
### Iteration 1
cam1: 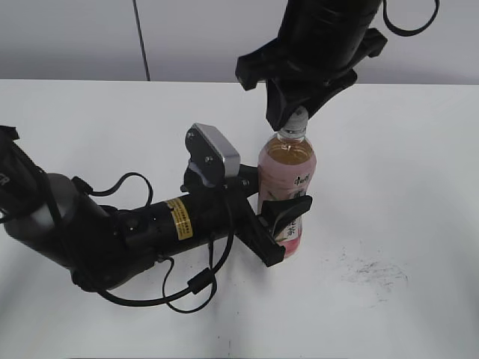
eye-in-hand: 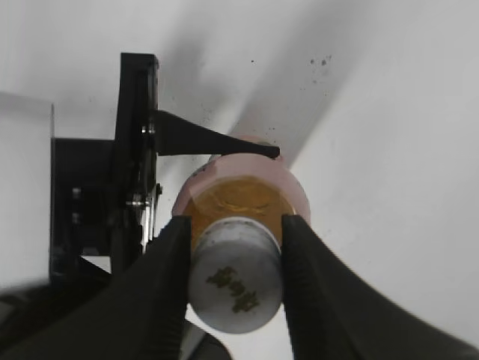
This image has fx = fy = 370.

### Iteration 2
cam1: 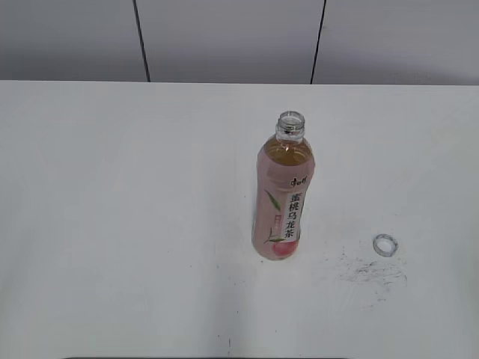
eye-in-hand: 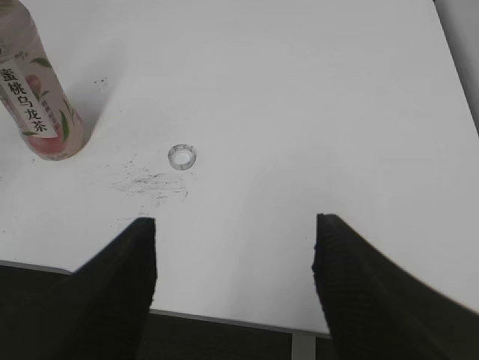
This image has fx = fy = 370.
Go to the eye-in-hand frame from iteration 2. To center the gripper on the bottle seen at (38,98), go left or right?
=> Easy: left.
